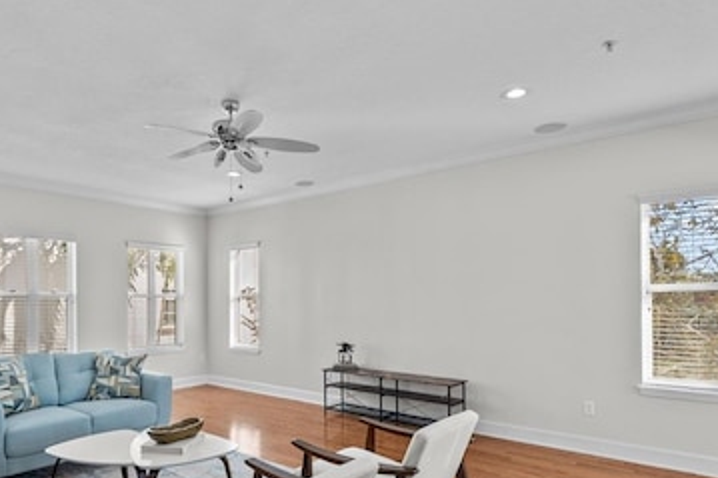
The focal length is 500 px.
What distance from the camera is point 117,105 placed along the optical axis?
11.7 ft

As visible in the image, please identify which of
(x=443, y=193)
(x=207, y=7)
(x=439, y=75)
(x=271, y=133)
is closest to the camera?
(x=207, y=7)

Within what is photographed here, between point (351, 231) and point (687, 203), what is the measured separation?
10.4 feet

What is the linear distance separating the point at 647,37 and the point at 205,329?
250 inches

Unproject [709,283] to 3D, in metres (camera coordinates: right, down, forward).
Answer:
(2.57, 0.37, 4.18)

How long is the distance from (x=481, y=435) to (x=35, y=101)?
4.81 meters

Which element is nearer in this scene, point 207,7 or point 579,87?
point 207,7

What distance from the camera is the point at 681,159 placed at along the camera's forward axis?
4370mm

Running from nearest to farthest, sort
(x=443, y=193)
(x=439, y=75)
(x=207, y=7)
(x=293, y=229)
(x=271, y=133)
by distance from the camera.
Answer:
(x=207, y=7) < (x=439, y=75) < (x=271, y=133) < (x=443, y=193) < (x=293, y=229)

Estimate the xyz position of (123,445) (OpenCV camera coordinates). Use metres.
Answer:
(-1.51, 1.31, 2.88)

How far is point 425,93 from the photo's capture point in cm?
373

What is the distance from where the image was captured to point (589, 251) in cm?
465

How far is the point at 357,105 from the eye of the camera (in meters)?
3.85

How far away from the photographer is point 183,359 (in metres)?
7.07

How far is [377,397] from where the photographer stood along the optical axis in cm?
568

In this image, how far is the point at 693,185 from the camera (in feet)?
14.1

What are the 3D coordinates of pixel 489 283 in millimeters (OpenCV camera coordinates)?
(1207, 463, 5089)

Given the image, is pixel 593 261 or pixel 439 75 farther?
pixel 593 261

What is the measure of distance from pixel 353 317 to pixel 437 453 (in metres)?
3.73

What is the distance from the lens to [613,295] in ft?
14.8

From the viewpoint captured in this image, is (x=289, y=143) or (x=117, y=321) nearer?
(x=289, y=143)

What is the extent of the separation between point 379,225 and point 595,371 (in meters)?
2.61

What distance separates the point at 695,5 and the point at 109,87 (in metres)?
3.32
